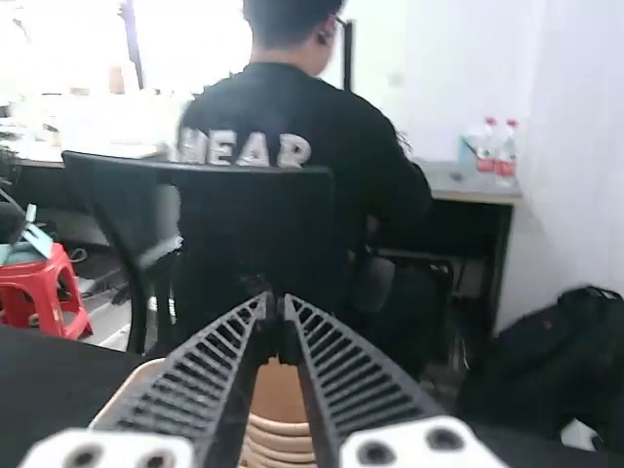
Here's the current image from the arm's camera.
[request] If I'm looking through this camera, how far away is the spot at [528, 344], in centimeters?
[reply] 114.6 cm from the camera.
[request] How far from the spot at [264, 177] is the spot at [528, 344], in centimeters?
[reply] 89.7 cm or so.
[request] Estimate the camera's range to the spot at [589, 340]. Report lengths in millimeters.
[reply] Around 1047 mm.
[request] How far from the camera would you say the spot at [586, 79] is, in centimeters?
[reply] 114.3 cm.
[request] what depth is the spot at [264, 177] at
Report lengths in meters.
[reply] I'd say 0.630 m.
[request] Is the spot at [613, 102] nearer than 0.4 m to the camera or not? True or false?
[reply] False.
